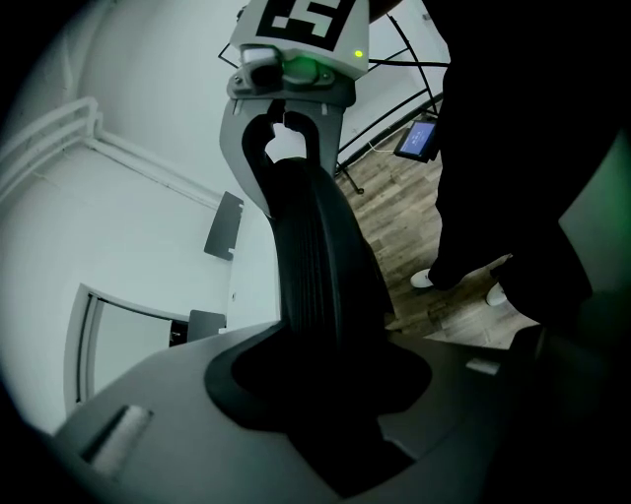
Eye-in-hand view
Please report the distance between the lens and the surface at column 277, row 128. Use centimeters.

119.7 cm.

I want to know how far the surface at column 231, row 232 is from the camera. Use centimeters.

125.3 cm.

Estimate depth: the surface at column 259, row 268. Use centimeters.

78.6 cm.

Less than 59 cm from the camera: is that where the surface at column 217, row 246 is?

No.

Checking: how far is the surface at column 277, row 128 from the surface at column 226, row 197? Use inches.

34.3 in.

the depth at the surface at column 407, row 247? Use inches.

39.7 in.

